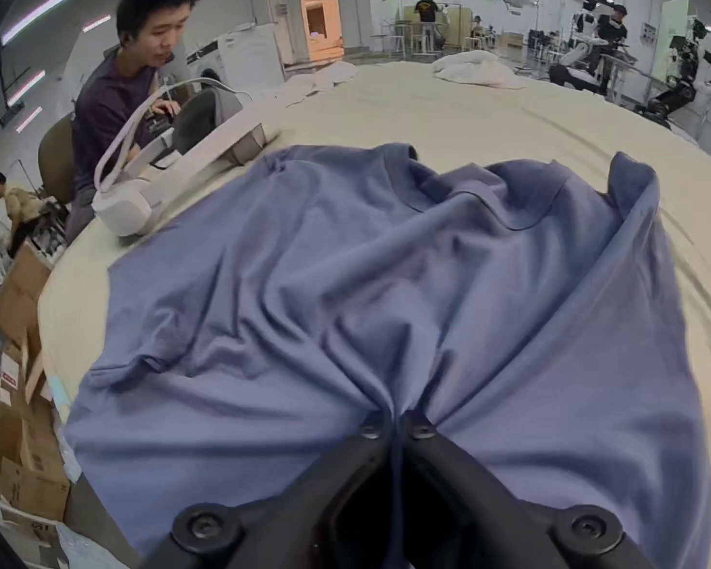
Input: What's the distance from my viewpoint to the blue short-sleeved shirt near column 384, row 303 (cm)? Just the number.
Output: 13
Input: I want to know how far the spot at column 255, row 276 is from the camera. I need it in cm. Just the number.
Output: 16
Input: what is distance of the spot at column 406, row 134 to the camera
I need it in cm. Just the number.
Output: 27
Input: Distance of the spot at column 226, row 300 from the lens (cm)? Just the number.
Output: 15
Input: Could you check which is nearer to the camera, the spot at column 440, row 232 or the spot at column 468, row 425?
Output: spot at column 468, row 425
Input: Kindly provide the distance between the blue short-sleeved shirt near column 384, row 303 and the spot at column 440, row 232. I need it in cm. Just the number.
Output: 5
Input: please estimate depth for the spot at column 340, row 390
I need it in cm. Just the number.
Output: 12
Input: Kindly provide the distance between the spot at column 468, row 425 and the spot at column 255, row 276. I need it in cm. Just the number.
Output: 14
